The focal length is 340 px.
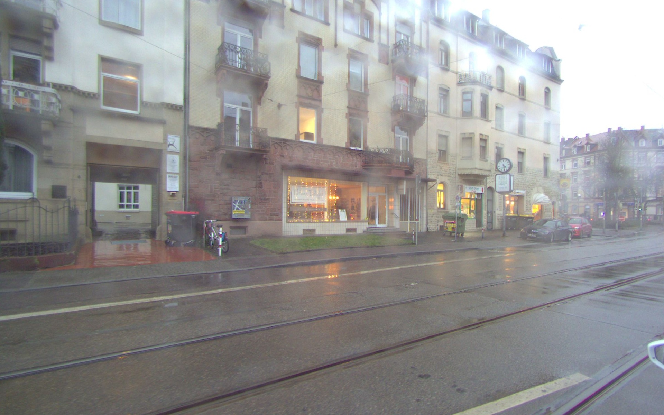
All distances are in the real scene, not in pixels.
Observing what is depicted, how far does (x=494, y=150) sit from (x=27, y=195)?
31266mm

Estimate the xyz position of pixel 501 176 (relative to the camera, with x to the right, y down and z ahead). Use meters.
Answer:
(11.26, -2.16, 22.91)

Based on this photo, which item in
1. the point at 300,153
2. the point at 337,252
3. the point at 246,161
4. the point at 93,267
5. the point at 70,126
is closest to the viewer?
the point at 93,267

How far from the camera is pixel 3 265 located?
7.82m

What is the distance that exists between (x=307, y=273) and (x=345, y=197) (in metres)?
9.76

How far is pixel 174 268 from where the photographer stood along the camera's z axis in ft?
28.9

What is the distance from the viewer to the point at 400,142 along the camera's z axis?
24446mm

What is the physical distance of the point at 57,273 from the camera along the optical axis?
793 centimetres

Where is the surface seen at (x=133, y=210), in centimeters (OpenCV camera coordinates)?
(-2023, 7, 3420)

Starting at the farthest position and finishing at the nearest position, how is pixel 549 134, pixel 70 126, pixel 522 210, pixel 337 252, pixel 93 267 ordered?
pixel 549 134
pixel 522 210
pixel 70 126
pixel 337 252
pixel 93 267

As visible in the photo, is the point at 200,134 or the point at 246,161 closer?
the point at 200,134

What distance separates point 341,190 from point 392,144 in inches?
244

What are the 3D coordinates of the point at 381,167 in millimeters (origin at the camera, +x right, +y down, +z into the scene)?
(3009, -2623, 21907)

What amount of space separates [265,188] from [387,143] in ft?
30.3

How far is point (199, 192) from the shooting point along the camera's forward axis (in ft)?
52.3

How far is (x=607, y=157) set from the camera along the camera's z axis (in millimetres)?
48675

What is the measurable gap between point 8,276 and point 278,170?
39.5ft

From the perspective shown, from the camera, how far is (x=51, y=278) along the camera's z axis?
296 inches

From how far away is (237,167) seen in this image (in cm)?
1700

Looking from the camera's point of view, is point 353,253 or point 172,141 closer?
point 353,253

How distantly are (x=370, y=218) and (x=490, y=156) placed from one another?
12.9m

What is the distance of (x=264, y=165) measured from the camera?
17776mm

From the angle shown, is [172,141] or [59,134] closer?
[59,134]
